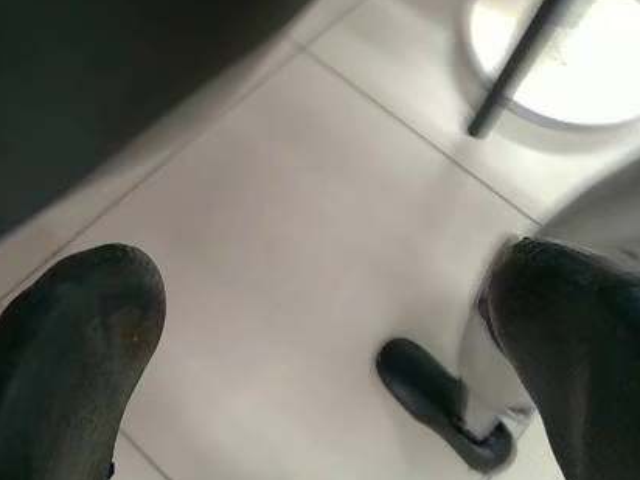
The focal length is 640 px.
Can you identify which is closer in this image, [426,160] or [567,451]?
[567,451]

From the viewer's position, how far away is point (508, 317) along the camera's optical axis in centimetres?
10.1

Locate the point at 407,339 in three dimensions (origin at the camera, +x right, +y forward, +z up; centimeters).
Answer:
(9.9, 73.4, -11.4)

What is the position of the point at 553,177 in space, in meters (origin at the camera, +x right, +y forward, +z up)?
(0.304, 0.851, 0.081)

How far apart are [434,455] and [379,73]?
1.679ft

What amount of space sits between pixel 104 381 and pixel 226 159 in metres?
0.786

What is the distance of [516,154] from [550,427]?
817 millimetres

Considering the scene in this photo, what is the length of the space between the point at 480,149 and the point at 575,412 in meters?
0.811

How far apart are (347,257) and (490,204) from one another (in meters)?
0.203

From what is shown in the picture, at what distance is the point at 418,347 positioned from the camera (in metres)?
0.722

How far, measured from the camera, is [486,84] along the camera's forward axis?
2.916 feet

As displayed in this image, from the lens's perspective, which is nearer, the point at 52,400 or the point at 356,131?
the point at 52,400

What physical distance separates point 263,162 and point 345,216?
0.437 ft

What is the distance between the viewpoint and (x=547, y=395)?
3.52 inches

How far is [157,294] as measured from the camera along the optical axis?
0.099 metres

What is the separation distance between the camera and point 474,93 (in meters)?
0.898

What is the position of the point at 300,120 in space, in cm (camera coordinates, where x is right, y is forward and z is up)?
(-2.8, 87.8, 16.5)

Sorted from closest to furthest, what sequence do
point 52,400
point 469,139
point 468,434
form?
point 52,400, point 468,434, point 469,139

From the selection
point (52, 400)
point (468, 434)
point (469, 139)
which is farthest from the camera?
point (469, 139)

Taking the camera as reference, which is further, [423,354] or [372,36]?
[372,36]

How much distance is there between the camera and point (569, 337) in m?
0.081

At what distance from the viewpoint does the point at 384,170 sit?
2.814 ft

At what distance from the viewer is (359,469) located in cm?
67.9
